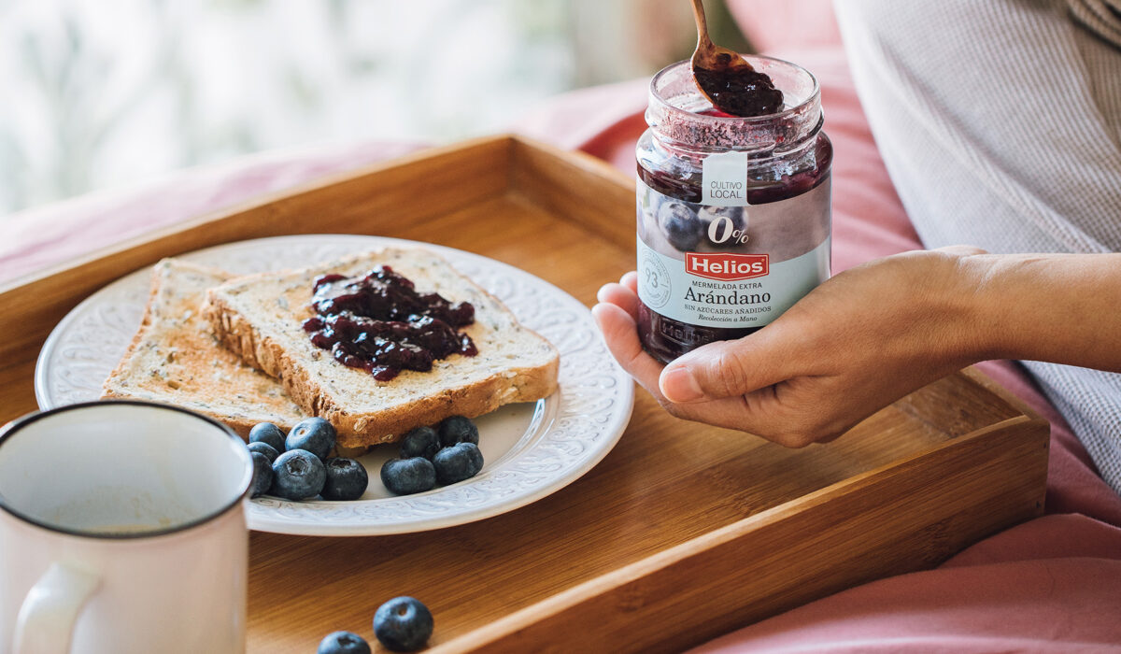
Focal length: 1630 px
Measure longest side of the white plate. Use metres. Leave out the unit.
0.224
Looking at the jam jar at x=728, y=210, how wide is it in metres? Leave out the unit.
0.066
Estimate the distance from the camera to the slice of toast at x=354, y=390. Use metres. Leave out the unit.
0.615
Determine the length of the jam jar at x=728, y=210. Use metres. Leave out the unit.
0.100
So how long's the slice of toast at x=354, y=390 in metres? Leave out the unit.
0.135
